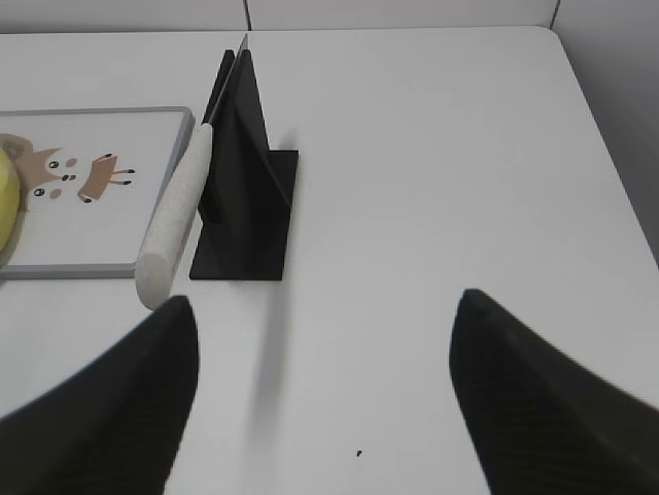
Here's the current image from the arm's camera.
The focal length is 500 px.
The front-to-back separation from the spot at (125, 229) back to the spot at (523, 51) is 15cm.
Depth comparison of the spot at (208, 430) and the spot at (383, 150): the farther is the spot at (383, 150).
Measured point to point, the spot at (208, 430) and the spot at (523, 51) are 53cm apart.
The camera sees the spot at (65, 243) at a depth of 45cm.
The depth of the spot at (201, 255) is 44cm.
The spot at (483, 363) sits 10cm from the camera.
